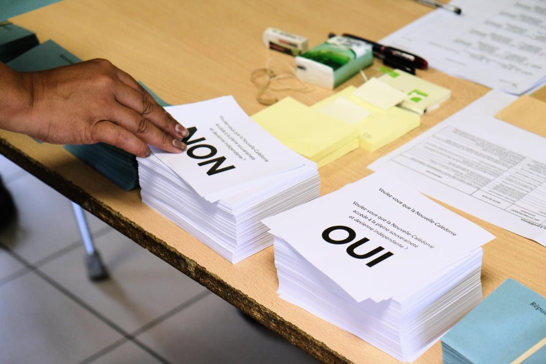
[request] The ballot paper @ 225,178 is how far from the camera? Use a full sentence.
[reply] Measured from the camera, the ballot paper @ 225,178 is 82.0 centimetres away.
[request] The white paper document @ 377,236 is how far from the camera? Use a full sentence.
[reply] Measured from the camera, the white paper document @ 377,236 is 76.4 centimetres away.
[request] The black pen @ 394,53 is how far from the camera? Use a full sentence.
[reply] Measured from the camera, the black pen @ 394,53 is 104.9 centimetres away.
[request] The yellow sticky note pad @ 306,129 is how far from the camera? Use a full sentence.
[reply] Measured from the camera, the yellow sticky note pad @ 306,129 is 92.6 centimetres away.
